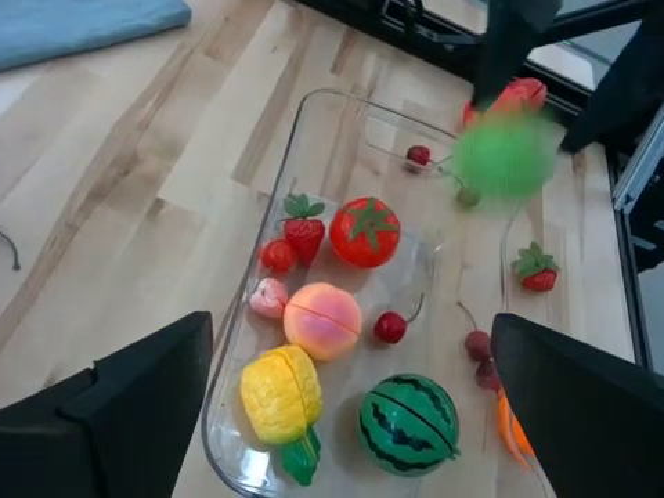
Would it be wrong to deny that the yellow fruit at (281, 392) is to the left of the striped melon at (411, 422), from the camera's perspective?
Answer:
Yes
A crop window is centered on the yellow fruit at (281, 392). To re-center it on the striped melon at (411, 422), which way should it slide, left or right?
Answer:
Right
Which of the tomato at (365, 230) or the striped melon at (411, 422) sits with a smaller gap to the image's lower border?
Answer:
The striped melon
